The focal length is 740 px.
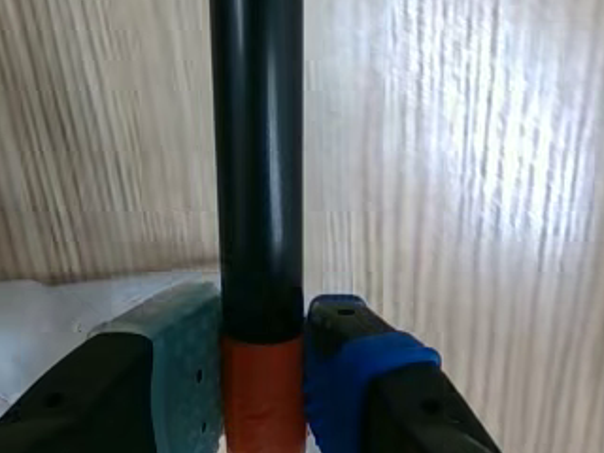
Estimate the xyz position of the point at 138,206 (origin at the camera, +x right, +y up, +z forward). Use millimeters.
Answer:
(-37, 4, 169)

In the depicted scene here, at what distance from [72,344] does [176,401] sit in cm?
6.1

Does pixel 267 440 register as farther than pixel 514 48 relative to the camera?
No

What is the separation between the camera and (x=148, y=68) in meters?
0.16

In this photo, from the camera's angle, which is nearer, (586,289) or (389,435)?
(389,435)

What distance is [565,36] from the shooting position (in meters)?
0.18

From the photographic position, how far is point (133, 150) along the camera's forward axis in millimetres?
164

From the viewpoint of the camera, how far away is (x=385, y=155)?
0.18 m

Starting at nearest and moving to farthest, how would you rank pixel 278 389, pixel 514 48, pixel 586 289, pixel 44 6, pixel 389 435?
pixel 389 435 < pixel 278 389 < pixel 44 6 < pixel 514 48 < pixel 586 289

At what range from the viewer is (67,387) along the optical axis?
86 mm

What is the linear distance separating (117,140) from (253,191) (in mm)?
74

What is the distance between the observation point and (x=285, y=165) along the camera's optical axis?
0.10 m

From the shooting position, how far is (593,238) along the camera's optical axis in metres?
0.20

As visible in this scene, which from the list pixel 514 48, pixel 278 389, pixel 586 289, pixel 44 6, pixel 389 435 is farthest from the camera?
pixel 586 289

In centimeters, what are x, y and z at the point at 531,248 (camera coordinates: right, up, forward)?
(6.1, -0.6, 19.5)

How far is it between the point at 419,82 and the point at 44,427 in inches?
4.82

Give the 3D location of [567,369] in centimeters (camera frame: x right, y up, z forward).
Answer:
(7.9, -4.2, 21.3)

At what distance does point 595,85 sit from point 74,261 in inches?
5.18

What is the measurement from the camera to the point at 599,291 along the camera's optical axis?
0.20 meters

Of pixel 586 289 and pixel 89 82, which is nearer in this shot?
pixel 89 82

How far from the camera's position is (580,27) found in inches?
6.93

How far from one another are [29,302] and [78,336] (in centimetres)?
1.2

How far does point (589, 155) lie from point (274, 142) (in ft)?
0.40
